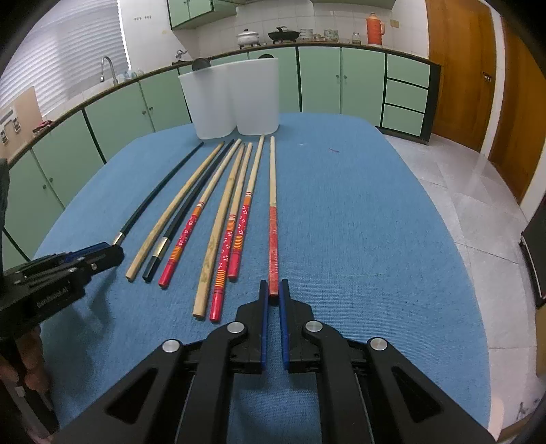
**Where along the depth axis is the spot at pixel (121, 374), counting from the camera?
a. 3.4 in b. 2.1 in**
a.

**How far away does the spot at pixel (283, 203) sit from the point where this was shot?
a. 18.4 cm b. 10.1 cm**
a.

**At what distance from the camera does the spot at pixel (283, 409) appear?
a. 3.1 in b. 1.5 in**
a.

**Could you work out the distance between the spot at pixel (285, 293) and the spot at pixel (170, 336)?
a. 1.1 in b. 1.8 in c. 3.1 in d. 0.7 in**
c.

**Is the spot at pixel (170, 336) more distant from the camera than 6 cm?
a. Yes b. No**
a.

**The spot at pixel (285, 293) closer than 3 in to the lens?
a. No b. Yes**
a.

